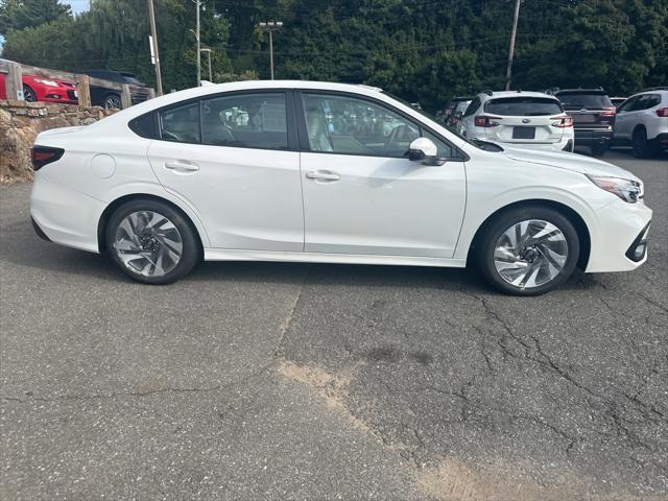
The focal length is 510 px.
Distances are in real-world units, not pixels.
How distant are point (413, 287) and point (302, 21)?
2071 inches

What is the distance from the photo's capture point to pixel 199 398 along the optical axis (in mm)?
2627

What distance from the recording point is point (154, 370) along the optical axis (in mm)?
2887

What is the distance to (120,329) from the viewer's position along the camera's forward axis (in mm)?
3355

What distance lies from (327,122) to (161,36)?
5622cm

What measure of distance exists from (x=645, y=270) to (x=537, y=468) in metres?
3.10

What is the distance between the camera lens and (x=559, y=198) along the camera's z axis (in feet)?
12.2

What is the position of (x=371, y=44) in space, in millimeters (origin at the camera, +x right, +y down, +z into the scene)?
(3429, -19074, 47125)

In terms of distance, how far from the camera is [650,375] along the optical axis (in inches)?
112

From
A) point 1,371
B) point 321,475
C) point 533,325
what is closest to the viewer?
point 321,475

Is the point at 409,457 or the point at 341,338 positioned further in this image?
the point at 341,338

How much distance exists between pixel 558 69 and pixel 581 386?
29569 millimetres

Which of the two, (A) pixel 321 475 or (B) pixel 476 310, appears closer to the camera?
(A) pixel 321 475

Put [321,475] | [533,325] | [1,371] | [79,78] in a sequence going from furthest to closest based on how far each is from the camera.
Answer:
[79,78], [533,325], [1,371], [321,475]

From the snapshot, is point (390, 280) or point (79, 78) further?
point (79, 78)

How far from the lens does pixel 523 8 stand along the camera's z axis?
138 ft

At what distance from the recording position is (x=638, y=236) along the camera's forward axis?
380cm

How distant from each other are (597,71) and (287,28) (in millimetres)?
34531

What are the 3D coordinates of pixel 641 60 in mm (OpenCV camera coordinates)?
(15014, -9304, 24875)

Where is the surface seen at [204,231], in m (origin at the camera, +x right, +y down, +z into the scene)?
(-1.01, -0.15, 3.96)

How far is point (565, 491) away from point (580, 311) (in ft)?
6.23

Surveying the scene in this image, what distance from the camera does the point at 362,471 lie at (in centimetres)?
213

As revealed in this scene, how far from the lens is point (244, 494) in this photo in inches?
79.0
